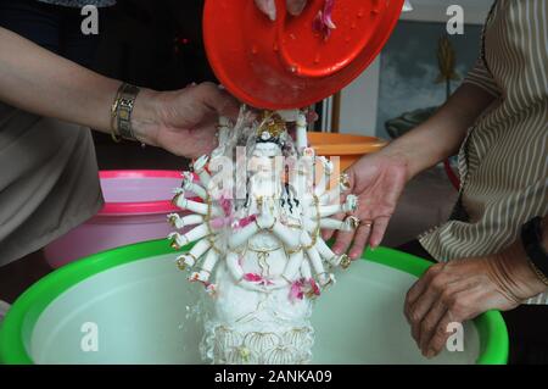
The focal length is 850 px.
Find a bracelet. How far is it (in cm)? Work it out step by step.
Pixel: (123, 112)
Opposite edges: (117, 142), (127, 84)
Size in pixels = √((127 − 117)² + (142 − 84)²) = 59 px
True size ≈ 8.3 cm
Depth = focal length × true size ÷ size in pixels = 850 × 8.3 ÷ 59 = 119.6 cm
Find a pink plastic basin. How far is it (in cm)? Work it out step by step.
Pixel: (121, 215)
Opposite edges: (49, 262), (180, 176)
Size in pixels = √((180 − 49)² + (262 − 176)²) = 157 px
True size ≈ 31.0 cm
Depth = focal length × true size ÷ size in pixels = 850 × 31.0 ÷ 157 = 167.8 cm
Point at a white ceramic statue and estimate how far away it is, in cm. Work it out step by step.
Pixel: (262, 238)
Opposite edges: (257, 362), (267, 114)
Size in pixels = √((267 − 257)² + (362 − 114)²) = 248 px
True size ≈ 31.9 cm
Depth = focal length × true size ÷ size in pixels = 850 × 31.9 ÷ 248 = 109.3 cm
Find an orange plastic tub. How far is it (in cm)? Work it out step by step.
Pixel: (345, 146)
Opposite edges: (311, 145), (385, 145)
Size in pixels = 385 − 311 = 74 px
True size ≈ 15.1 cm
Depth = focal length × true size ÷ size in pixels = 850 × 15.1 ÷ 74 = 173.4 cm
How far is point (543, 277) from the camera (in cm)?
108.4
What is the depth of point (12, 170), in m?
1.291
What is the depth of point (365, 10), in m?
0.957
